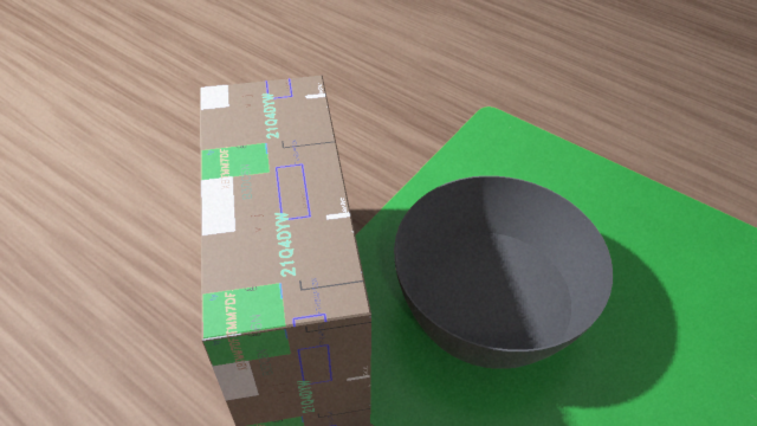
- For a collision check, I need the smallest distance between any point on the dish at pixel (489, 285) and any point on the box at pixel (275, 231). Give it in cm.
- roughly 2.7 centimeters
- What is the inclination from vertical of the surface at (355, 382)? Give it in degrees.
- roughly 0 deg
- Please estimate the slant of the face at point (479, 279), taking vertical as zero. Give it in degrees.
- roughly 90 deg
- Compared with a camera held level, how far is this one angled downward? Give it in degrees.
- roughly 50 deg
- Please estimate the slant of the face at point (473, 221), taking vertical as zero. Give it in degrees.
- roughly 21 deg
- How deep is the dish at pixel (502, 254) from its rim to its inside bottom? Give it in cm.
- roughly 4.3 centimeters
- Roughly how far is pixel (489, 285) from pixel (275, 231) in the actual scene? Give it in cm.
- roughly 17.3 centimeters
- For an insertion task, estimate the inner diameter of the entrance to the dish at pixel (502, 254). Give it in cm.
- roughly 12.5 centimeters
